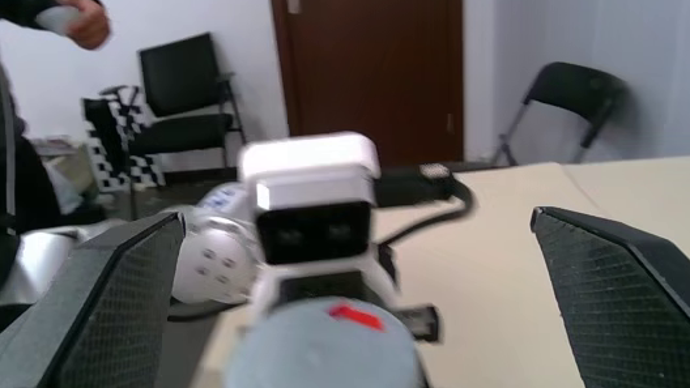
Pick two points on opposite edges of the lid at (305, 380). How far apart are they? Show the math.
True size ≈ 4.7 cm
Edge pixels: (225, 380), (417, 380)
Apparent size = 417 − 225 = 192 px
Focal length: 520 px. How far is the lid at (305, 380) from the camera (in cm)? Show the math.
Depth = focal length × true size ÷ apparent size = 520 × 4.7 ÷ 192 = 12.7 cm
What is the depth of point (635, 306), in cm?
7.2
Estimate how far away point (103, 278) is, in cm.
6.9
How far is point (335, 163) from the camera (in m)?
0.177
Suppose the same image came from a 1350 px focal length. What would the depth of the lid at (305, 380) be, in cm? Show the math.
Depth = focal length × true size ÷ apparent size = 1350 × 4.7 ÷ 192 = 33.0 cm
